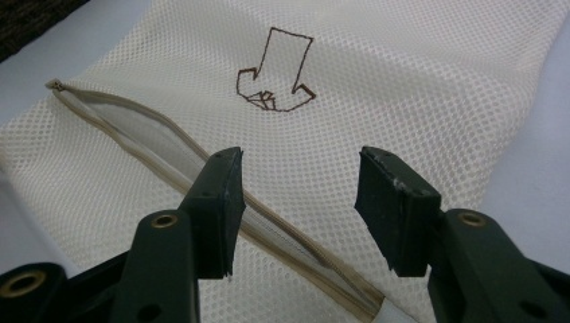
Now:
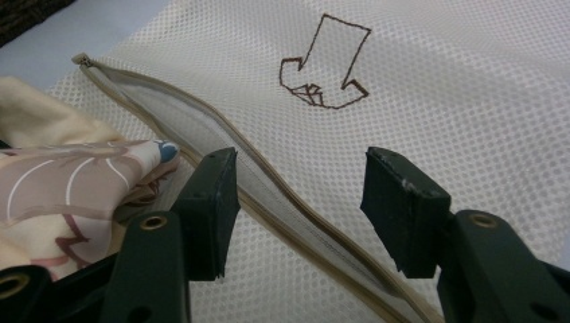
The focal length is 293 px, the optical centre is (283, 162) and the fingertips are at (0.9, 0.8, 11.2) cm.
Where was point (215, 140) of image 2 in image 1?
[174, 149]
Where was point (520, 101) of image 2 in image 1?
[442, 92]
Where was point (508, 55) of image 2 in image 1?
[431, 52]
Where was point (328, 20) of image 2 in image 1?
[276, 32]
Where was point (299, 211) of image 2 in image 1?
[257, 213]
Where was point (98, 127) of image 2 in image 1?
[68, 145]
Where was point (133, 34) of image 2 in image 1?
[102, 57]
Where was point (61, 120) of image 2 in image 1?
[34, 141]
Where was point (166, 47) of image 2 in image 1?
[132, 68]
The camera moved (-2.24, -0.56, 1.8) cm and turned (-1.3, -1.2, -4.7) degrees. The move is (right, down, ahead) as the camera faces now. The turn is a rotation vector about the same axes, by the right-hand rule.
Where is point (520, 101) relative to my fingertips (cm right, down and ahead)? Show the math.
Same point in image 1: (442, 92)
Lens distortion: small
Without the rotation = (442, 92) rotated by (1.3, 1.2, 4.7) degrees = (456, 98)
Disparity in x = 456 − 520 = -64 px
Pixels from centre = 456 − 283 = 173 px
Depth = (focal length × move right − pixels from centre × move ahead) ÷ disparity = (293 × (-2.24) − 173 × 1.8) ÷ (-64) = (-656.32 − 311.4) ÷ (-64) = -967.72 ÷ (-64) = 15.1 cm
Right of the camera ≈ 12.4 cm
Down from the camera ≈ -3.2 cm
From the fingertips = (right, down, depth) − fingertips = (12.4, -3.2, 15.1) − (0.9, 0.8, 11.2) = (11.5, -4.0, 3.9) cm
Would closing now pinch that exact spot? no
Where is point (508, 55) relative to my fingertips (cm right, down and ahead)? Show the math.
Same point in image 1: (431, 52)
Lens distortion: small
Without the rotation = (431, 52) rotated by (1.3, 1.2, 4.7) degrees = (449, 56)
Disparity in x = 449 − 508 = -59 px
Pixels from centre = 449 − 283 = 166 px
Depth = (focal length × move right − pixels from centre × move ahead) ÷ disparity = (293 × (-2.24) − 166 × 1.8) ÷ (-59) = (-656.32 − 298.8) ÷ (-59) = -955.12 ÷ (-59) = 16.2 cm
Right of the camera ≈ 12.6 cm
Down from the camera ≈ -6.0 cm
From the fingertips = (right, down, depth) − fingertips = (12.6, -6.0, 16.2) − (0.9, 0.8, 11.2) = (11.7, -6.8, 5.0) cm
Would closing now pinch that exact spot? no
